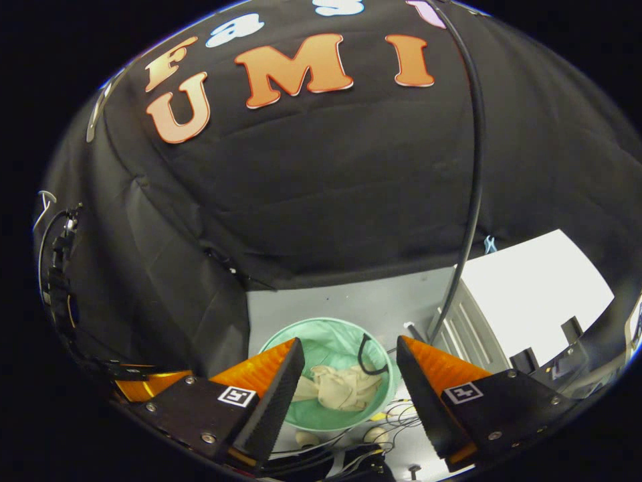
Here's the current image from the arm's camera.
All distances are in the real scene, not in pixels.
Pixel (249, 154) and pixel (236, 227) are 14.3 in apart.
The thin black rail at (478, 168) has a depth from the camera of 9.8 in.
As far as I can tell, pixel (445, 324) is 24.3 in from the camera.
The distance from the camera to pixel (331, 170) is 27.4 in.
